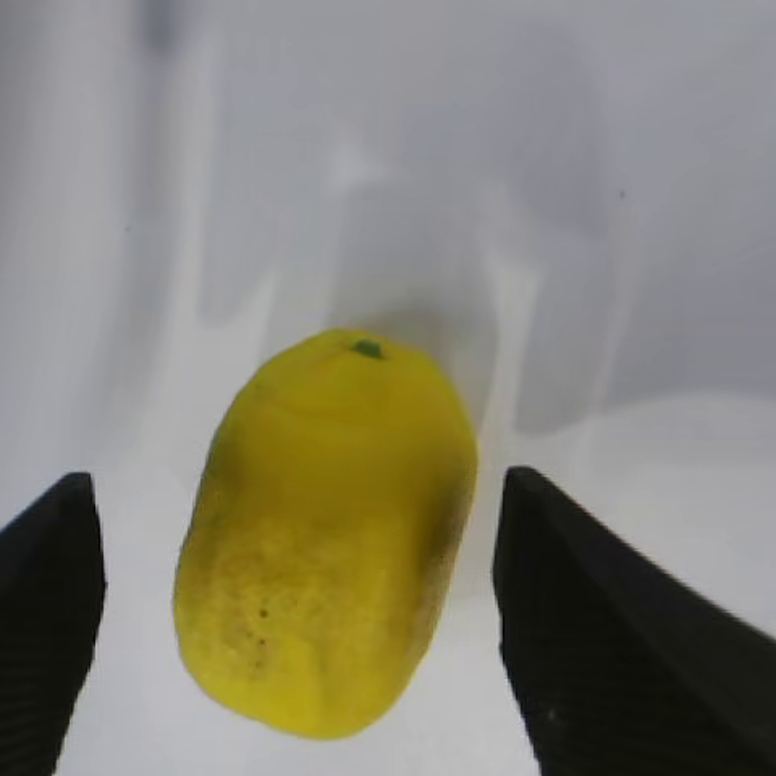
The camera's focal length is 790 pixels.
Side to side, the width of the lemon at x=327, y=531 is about 4 centimeters.
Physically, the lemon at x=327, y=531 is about 6 centimeters in length.
